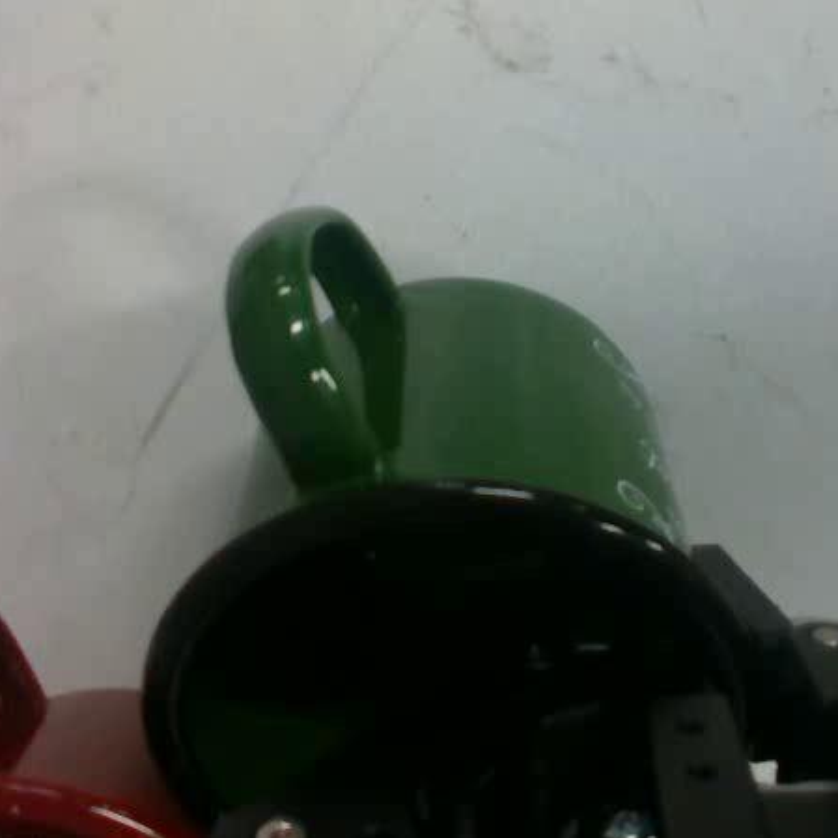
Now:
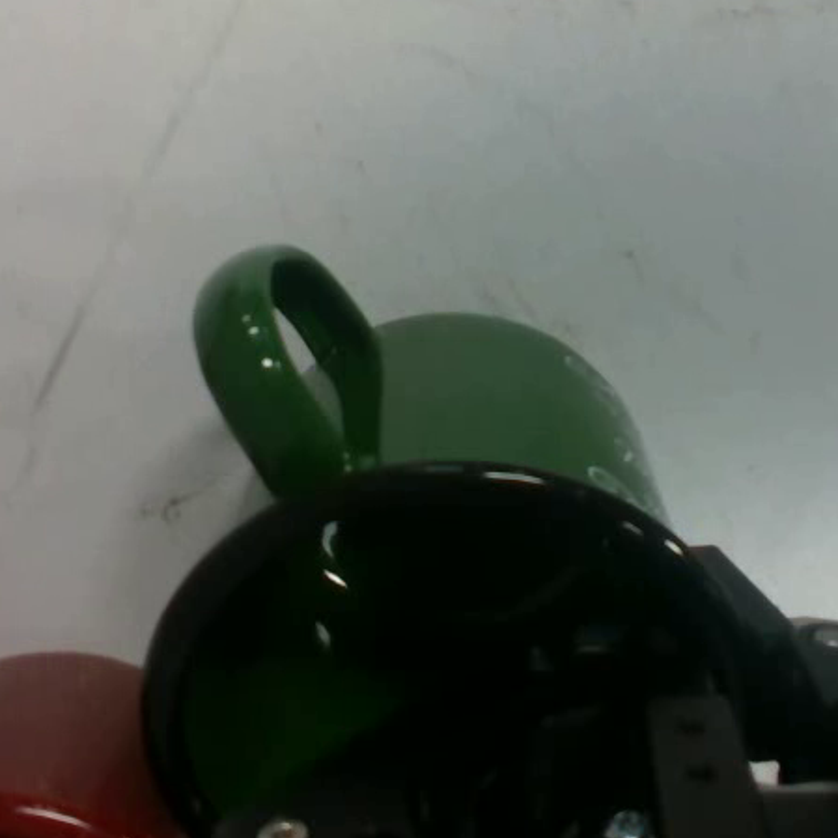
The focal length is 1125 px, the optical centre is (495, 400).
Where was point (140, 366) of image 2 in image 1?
[241, 416]
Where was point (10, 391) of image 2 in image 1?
[117, 431]
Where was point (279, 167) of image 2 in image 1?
[387, 235]
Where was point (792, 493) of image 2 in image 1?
out of view
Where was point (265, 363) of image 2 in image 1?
moved
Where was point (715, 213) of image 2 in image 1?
[811, 303]
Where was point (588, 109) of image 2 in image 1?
[689, 196]
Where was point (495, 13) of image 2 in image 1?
[603, 103]
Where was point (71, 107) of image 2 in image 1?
[201, 169]
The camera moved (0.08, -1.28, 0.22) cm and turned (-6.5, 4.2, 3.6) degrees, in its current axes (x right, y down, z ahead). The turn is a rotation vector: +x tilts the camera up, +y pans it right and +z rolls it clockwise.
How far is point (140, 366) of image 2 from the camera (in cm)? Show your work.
In image 1: (241, 416)
Lens distortion: small
Corrected for the turn = (241, 416) rotated by (6.5, -4.2, -3.6) degrees = (149, 306)
Parallax in y = 306 - 366 = -60 px
Pixels from centre = 306 - 400 = -94 px
Depth = (focal length * move down - pixels from centre * move ahead) / parallax = (1125 * (-1.28) - (-94) * 0.22) / (-60) = (-1440 - (-20.68)) / (-60) = -1419.32 / (-60) = 23.7 cm
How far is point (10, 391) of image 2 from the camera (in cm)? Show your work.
In image 1: (117, 431)
Lens distortion: small
Corrected for the turn = (117, 431) rotated by (6.5, -4.2, -3.6) degrees = (21, 329)
Parallax in y = 329 - 391 = -62 px
Pixels from centre = 329 - 400 = -71 px
Depth = (focal length * move down - pixels from centre * move ahead) / parallax = (1125 * (-1.28) - (-71) * 0.22) / (-62) = (-1440 - (-15.62)) / (-62) = -1424.38 / (-62) = 23.0 cm
